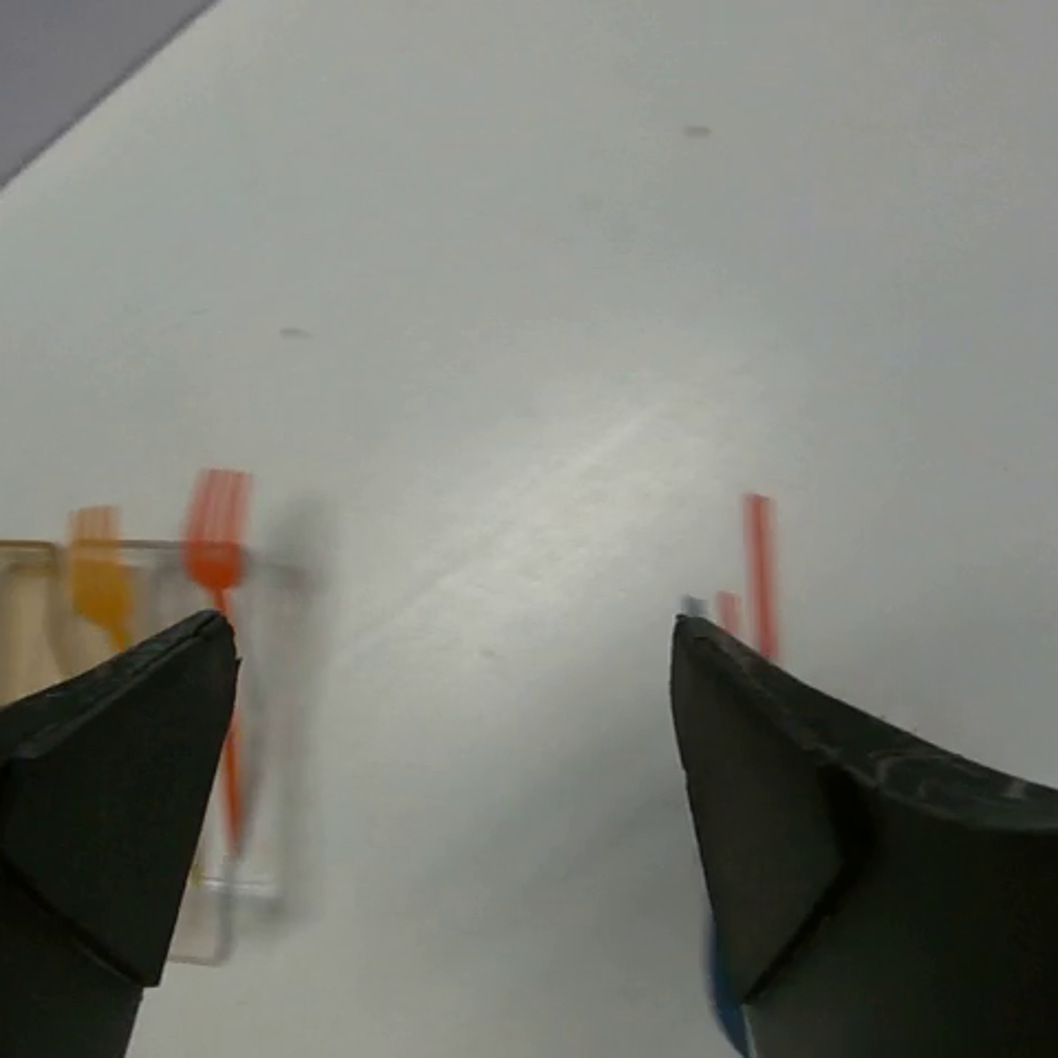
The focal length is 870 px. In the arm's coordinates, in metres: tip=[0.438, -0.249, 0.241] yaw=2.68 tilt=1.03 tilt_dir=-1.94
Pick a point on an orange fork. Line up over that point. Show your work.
Orange fork: at (214, 552)
Going straight down, the gripper lands at: (556, 646)
Error right in the picture ≈ -0.158 m
Error up in the picture ≈ 0.044 m
Picture right, in the arm's axes = (cos(yaw), sin(yaw)) = (cos(2.68), sin(2.68)) = (-0.895, 0.445)
Picture up, in the arm's axes = (-sin(yaw), cos(yaw)) = (-0.445, -0.895)
Move = error right × picture right + error up × picture up = -0.158 × (-0.895, 0.445) + 0.044 × (-0.445, -0.895) = (0.122, -0.110) m
Target = tip + move = (0.438, -0.249) + (0.122, -0.110) = (0.560, -0.359) m
Distance to move = √(0.122² + (-0.110)²) = 0.164 m
Lined up to begin with (within 0.02 m)? 0.164 ≥ 0.02, so no
